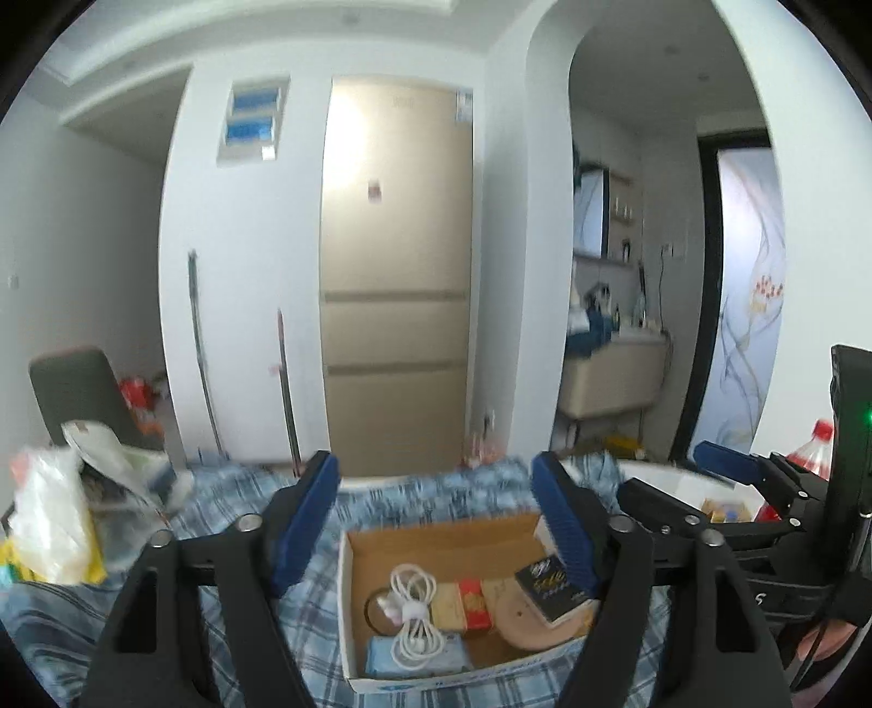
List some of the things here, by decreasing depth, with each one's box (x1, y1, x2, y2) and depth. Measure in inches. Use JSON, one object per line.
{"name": "white sink", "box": [612, 326, 664, 342], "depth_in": 61.8}
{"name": "beige refrigerator", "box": [320, 78, 473, 477], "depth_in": 41.1}
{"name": "open cardboard box", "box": [338, 514, 565, 693], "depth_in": 13.9}
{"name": "pink round object", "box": [493, 583, 588, 652], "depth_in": 8.4}
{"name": "white coiled cable", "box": [390, 564, 446, 671], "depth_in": 8.0}

